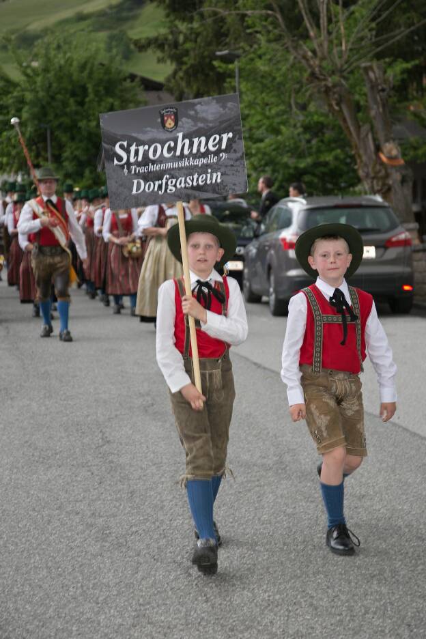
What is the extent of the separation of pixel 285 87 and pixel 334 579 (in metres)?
24.6

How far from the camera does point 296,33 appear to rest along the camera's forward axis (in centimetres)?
2942

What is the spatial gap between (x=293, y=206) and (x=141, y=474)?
967cm

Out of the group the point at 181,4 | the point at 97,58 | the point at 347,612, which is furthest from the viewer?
the point at 97,58

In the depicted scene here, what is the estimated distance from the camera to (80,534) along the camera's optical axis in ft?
16.1

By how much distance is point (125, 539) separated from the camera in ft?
15.9

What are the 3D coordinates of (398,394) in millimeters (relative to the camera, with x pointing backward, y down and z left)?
(-8812, 582, -1444)

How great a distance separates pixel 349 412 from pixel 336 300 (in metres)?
0.46

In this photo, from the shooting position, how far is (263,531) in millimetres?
4930

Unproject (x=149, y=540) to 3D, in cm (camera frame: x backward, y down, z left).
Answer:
(-482, 94, 27)

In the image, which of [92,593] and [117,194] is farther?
[117,194]

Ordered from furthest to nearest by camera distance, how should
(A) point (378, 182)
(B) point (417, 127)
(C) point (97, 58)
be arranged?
(C) point (97, 58)
(B) point (417, 127)
(A) point (378, 182)

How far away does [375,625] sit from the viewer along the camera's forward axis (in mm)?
3723

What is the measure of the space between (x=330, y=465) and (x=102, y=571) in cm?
101

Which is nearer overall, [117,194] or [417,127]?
[117,194]

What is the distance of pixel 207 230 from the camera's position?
4.66 m

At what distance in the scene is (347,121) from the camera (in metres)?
22.1

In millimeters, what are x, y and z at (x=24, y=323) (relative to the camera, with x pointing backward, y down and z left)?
(-15422, 60, 2573)

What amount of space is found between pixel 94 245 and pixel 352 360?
16.1 m

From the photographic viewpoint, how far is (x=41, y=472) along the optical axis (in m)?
6.24

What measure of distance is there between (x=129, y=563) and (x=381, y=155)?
17.8 meters

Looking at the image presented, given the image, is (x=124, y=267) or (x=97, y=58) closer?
(x=124, y=267)

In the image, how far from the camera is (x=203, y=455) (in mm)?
4453
